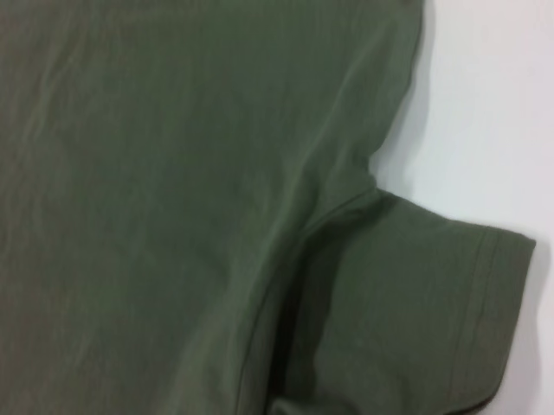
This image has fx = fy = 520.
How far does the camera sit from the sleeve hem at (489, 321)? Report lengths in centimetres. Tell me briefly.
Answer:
It's about 21.3 centimetres away.
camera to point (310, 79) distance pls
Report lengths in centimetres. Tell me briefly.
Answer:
About 29.9 centimetres from the camera.
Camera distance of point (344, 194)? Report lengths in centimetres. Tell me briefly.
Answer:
The camera is 25.0 centimetres from point (344, 194).
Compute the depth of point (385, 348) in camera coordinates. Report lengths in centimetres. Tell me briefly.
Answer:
Roughly 22.2 centimetres.
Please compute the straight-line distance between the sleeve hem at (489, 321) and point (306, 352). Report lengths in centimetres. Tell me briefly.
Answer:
I'd say 7.7 centimetres.
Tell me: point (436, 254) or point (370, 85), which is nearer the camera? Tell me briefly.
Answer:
Point (436, 254) is closer to the camera.
